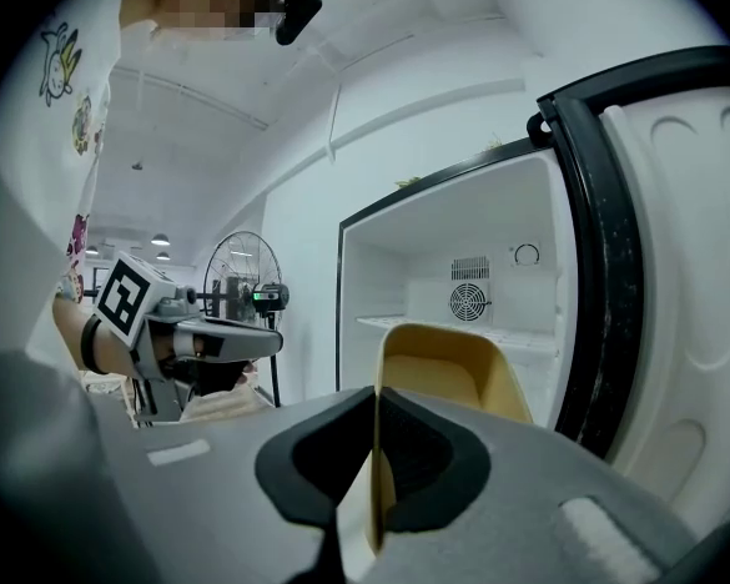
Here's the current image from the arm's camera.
depth at the tan container located at (x=451, y=373) ... 5.8 inches.
farther one between the spot at pixel (x=246, y=393) and the spot at pixel (x=241, y=223) ... The spot at pixel (x=241, y=223).
larger camera distance the spot at pixel (x=502, y=268) or the spot at pixel (x=467, y=280) ... The spot at pixel (x=467, y=280).
measured depth of the spot at pixel (x=523, y=376) ... 10.5 inches.
depth at the spot at pixel (x=374, y=283) ... 17.5 inches.
straight-line distance the spot at pixel (x=523, y=376) to the tan container located at (x=451, y=373) ... 10.4 inches.
